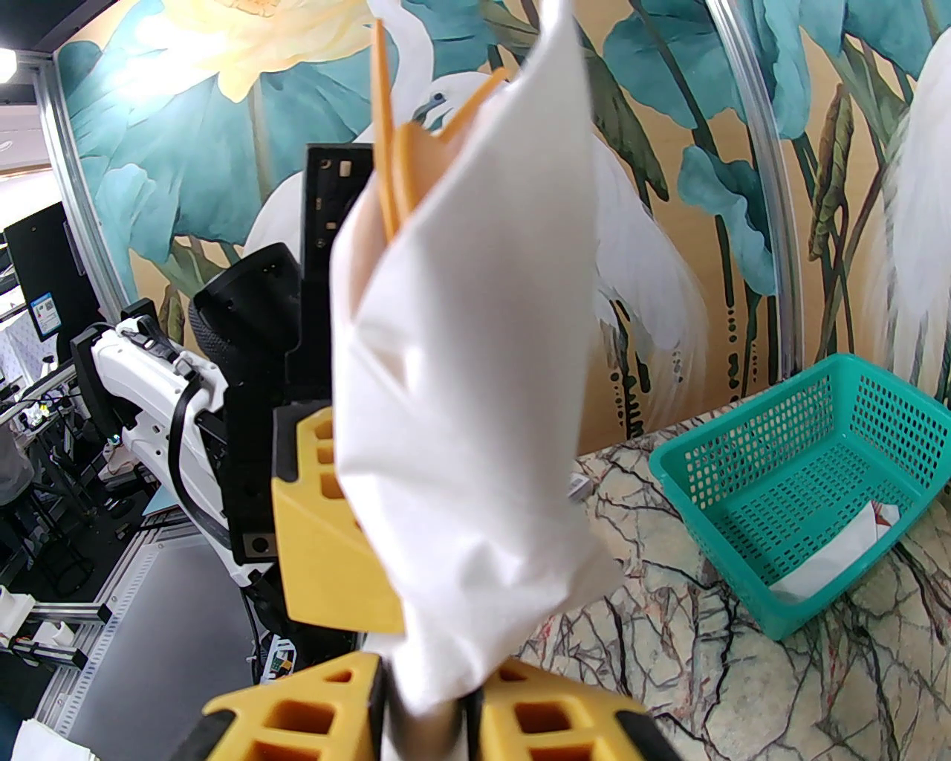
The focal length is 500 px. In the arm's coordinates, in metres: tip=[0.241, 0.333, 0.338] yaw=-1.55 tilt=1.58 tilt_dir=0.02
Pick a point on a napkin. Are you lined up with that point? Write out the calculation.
Napkin: pixel (463, 323)
Going straight down, the gripper lands at: (440, 633)
Gap right in the image: about 0.020 m
Gap up in the image: about -0.004 m
Image right, in the arm's axes = (cos(yaw), sin(yaw)) = (cos(-1.55), sin(-1.55)) = (0.021, -1.000)
Image up, in the arm's axes = (-sin(yaw), cos(yaw)) = (1.000, 0.021)
Move = gap right * image right + gap up * image up = 0.020 * (0.021, -1.000) + (-0.004) * (1.000, 0.021) = (-0.004, -0.020) m
New position = tip + move = (0.241, 0.333) + (-0.004, -0.020) = (0.237, 0.313) m
Distance to move = sqrt((-0.004)^2 + (-0.020)^2) = 0.02040 m
Lined up (within 0.02 m)? 0.02040 >= 0.02, so no
